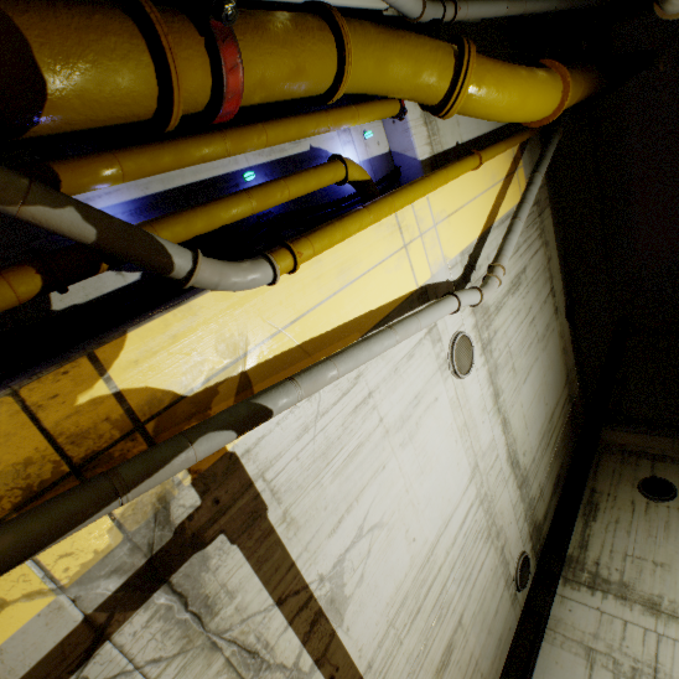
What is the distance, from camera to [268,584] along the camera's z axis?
390 centimetres

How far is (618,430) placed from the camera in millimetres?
12392

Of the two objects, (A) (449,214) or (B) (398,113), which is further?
(A) (449,214)

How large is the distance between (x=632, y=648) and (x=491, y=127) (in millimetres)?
10761

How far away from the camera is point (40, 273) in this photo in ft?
8.88

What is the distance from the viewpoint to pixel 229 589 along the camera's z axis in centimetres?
360

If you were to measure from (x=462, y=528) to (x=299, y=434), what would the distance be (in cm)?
429

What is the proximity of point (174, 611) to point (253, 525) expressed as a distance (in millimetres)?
861

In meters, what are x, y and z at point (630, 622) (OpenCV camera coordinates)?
(6.08, 5.92, 7.94)

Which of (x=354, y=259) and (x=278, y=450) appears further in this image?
(x=354, y=259)

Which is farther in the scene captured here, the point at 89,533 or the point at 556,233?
the point at 556,233

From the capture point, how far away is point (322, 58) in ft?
13.7

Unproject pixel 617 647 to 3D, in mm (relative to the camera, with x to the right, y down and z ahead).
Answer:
(5622, 6215, 7672)

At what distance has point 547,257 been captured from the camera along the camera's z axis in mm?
10241

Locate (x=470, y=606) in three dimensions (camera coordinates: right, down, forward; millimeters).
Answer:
(2348, 4775, 6932)

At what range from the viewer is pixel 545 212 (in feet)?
33.4

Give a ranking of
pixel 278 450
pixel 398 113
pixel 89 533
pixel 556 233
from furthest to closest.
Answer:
pixel 556 233, pixel 398 113, pixel 278 450, pixel 89 533

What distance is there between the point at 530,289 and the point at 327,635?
818 cm

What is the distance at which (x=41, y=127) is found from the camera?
2712 mm

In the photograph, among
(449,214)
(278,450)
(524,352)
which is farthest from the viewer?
(524,352)

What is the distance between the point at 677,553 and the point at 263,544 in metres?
10.2

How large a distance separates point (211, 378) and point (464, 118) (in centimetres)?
638

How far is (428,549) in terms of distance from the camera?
235 inches
